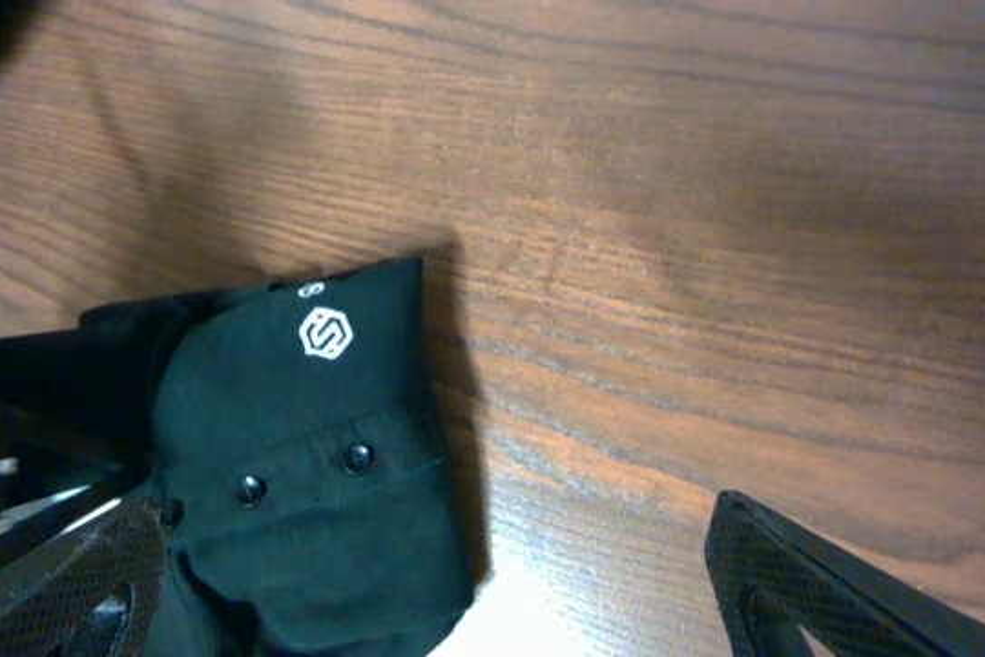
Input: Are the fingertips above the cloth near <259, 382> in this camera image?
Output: no
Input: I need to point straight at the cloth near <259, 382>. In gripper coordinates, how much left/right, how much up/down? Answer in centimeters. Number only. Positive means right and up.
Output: (-7.4, -5.6)
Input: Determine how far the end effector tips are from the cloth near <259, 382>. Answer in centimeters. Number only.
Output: 17.5
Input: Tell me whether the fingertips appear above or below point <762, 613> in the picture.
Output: above
